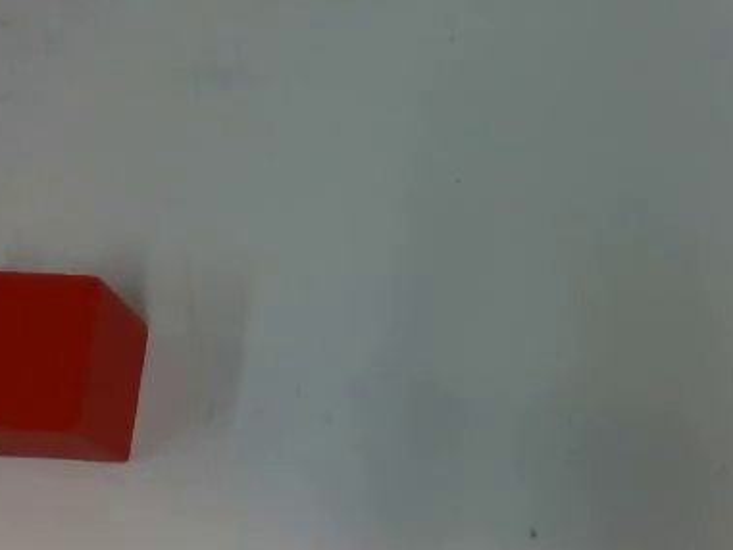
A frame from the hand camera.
Input: Guess how far the spot at pixel (693, 543) is from the lens. Measure in cm.
Output: 35.4
Input: Range to the spot at pixel (297, 497)? Measure in cm.
Output: 37.4
Input: How far away from the viewer does the spot at pixel (485, 222) sit? Measure in cm.
Output: 39.9
